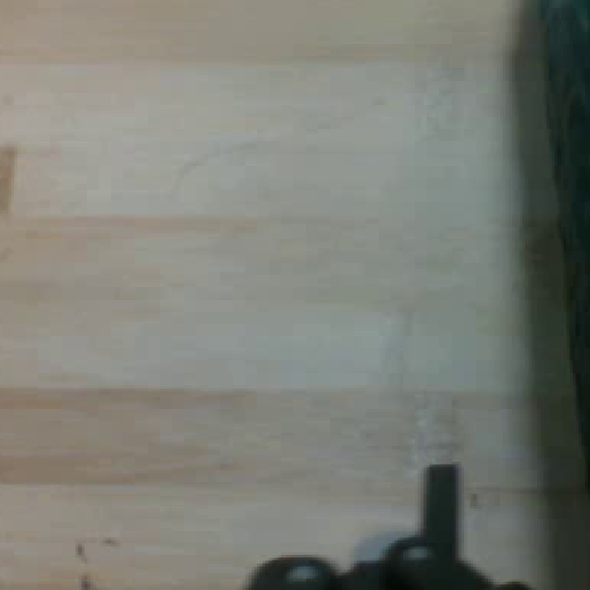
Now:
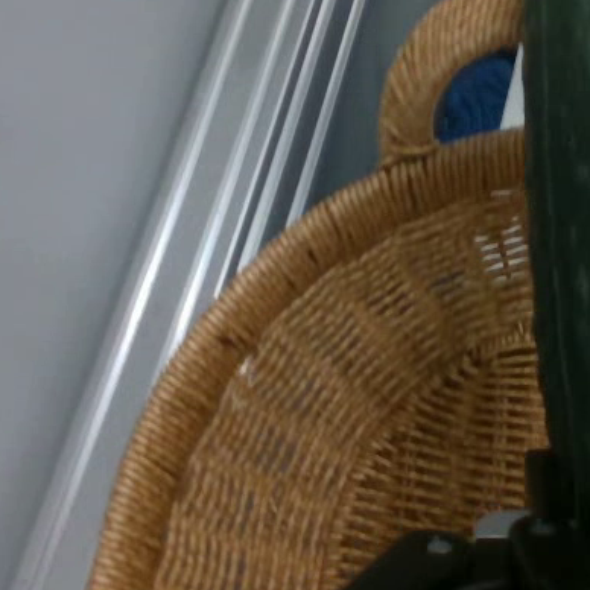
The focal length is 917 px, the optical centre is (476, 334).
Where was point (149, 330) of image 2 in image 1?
out of view
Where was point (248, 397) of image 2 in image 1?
out of view
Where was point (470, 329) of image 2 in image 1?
out of view
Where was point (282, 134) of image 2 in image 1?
out of view
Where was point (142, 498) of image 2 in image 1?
out of view
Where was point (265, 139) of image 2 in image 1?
out of view
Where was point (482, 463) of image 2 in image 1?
out of view
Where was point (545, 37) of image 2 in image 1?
moved
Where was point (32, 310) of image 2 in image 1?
out of view
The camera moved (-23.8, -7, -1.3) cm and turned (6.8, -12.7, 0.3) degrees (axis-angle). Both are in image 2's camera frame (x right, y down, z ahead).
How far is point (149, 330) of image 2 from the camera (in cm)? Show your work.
In image 1: out of view, so can't triangulate
Estimated depth ≈ 40.0 cm
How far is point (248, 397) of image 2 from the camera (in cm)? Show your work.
In image 1: out of view, so can't triangulate
Estimated depth ≈ 30.9 cm
